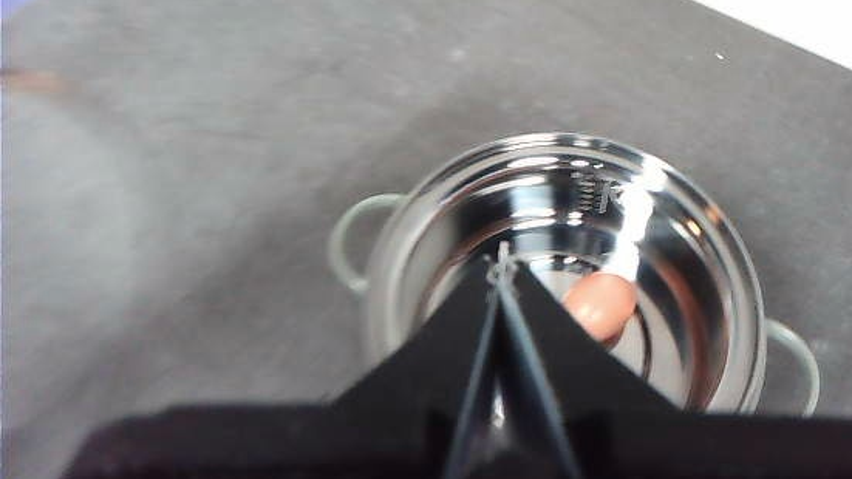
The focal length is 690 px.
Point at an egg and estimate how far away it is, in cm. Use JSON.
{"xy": [599, 300], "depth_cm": 45.1}
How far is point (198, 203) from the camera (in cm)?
61.6
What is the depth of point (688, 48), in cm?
70.0
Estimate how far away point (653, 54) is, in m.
0.70
